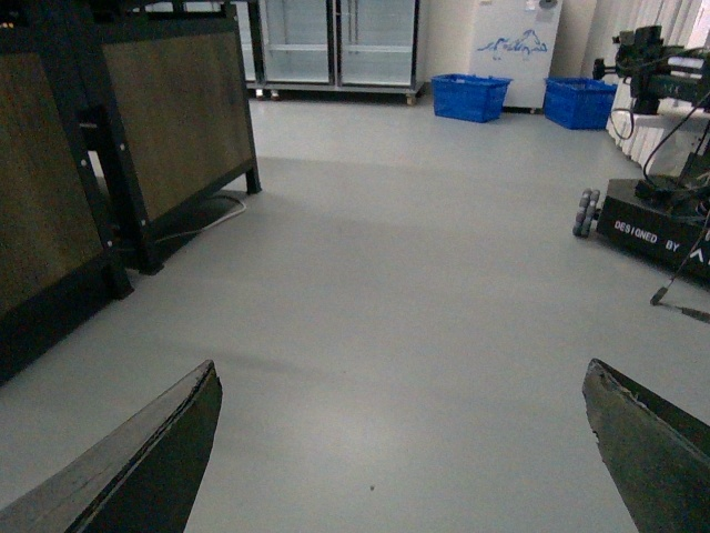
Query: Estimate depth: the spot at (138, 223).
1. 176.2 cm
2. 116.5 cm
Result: 2.
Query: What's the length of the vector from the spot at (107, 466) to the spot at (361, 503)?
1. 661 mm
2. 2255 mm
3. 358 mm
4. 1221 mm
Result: 1.
